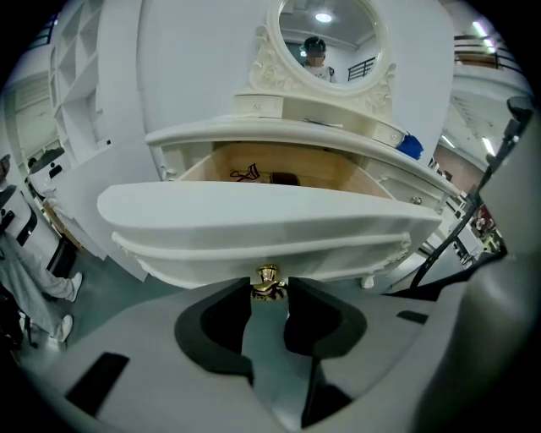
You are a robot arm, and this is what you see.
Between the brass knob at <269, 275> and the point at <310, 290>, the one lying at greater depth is the brass knob at <269, 275>.
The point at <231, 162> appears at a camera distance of 295 millimeters.
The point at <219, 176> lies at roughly 265 millimeters from the camera.
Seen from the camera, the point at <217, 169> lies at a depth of 253 millimeters.
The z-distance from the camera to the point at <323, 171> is 301 millimeters.
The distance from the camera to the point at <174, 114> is 466 millimeters.
